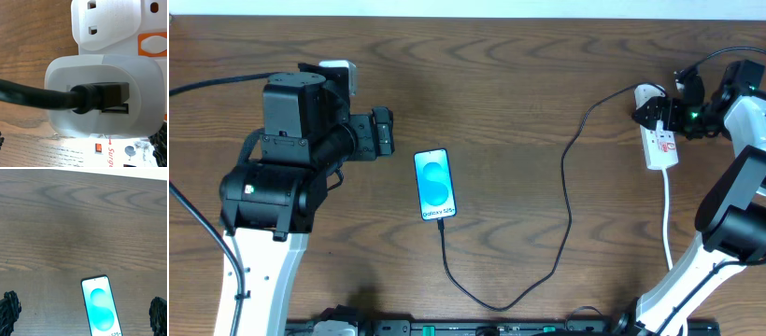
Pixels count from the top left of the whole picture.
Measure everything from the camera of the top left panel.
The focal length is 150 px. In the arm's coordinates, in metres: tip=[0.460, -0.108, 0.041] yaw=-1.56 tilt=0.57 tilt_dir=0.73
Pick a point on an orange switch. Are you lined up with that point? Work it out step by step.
Orange switch: pixel (154, 44)
Where the gripper would land: (68, 138)
Offset right in the picture ≈ 0.050 m
Offset up in the picture ≈ 0.059 m
Picture right, in the arm's axes = (cos(yaw), sin(yaw)) = (cos(-1.56), sin(-1.56)) = (0.011, -1.000)
Picture up, in the arm's axes = (-sin(yaw), cos(yaw)) = (1.000, 0.011)
Move = offset right × picture right + offset up × picture up = 0.050 × (0.011, -1.000) + 0.059 × (1.000, 0.011) = (0.060, -0.049) m
Target = tip + move = (0.460, -0.108) + (0.060, -0.049) = (0.520, -0.157) m
Length of the move = √(0.060² + (-0.049)²) = 0.077 m
Lined up (within 0.02 m)? 0.077 ≥ 0.02, so no
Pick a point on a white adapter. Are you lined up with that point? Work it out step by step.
White adapter: pixel (145, 99)
Where the gripper would land: (68, 138)
Offset right in the picture ≈ 0.042 m
Offset up in the picture ≈ 0.028 m
Picture right, in the arm's axes = (cos(yaw), sin(yaw)) = (cos(-1.56), sin(-1.56)) = (0.011, -1.000)
Picture up, in the arm's axes = (-sin(yaw), cos(yaw)) = (1.000, 0.011)
Move = offset right × picture right + offset up × picture up = 0.042 × (0.011, -1.000) + 0.028 × (1.000, 0.011) = (0.028, -0.042) m
Target = tip + move = (0.460, -0.108) + (0.028, -0.042) = (0.488, -0.150) m
Length of the move = √(0.028² + (-0.042)²) = 0.050 m
Lined up (within 0.02 m)? 0.050 ≥ 0.02, so no
